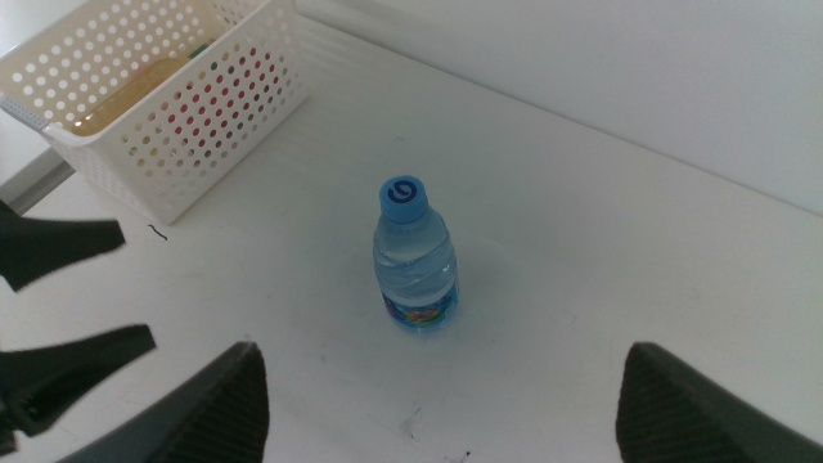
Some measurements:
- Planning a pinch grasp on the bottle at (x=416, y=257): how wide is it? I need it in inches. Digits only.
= 2.3
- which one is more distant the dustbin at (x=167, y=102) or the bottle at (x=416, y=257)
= dustbin
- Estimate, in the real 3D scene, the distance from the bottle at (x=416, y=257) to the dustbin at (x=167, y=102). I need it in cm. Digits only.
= 27.2
